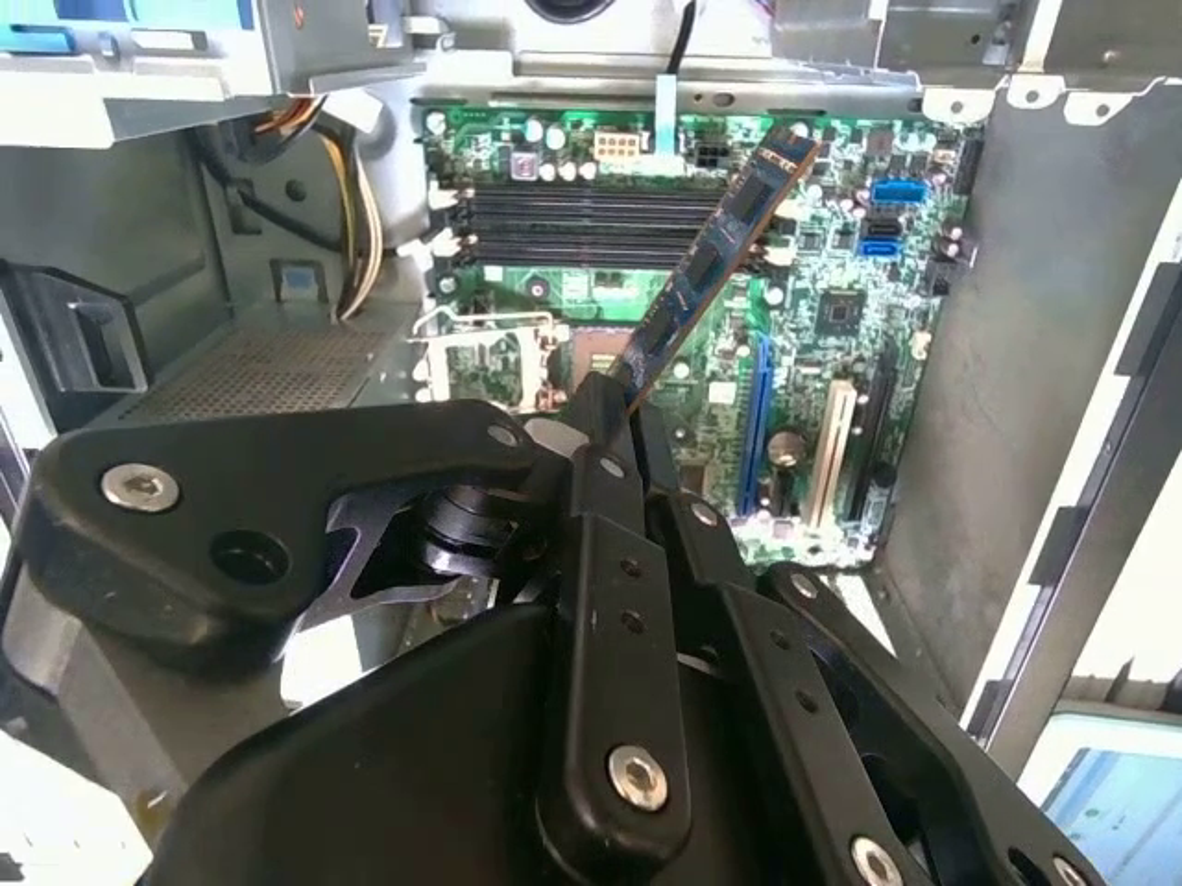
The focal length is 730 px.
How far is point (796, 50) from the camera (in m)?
0.27
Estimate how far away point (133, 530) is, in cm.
6.4
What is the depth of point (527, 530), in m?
0.11
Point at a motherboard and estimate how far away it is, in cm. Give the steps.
Position in the image: (573, 211)
Edge pixels: (420, 323), (929, 345)
Size in the image = √((929 - 420)² + (345 - 323)²) = 509 px
Real size ≈ 24.8 cm
Depth = focal length × real size / size in the image = 730 × 24.8 / 509 = 35.6 cm
